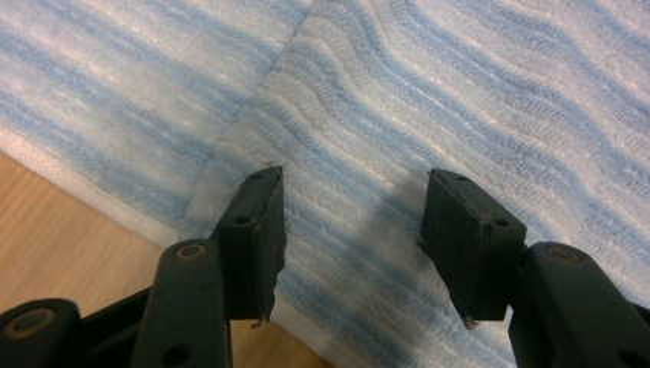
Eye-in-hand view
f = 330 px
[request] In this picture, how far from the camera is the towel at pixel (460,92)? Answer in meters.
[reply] 0.128 meters
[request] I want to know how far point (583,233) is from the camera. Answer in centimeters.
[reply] 12.4 centimeters
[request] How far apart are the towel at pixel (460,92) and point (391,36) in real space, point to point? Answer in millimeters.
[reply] 34 millimeters
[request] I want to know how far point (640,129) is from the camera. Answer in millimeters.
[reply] 124 millimeters
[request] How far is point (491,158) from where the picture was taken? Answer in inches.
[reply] 5.0 inches
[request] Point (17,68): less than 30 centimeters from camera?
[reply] yes
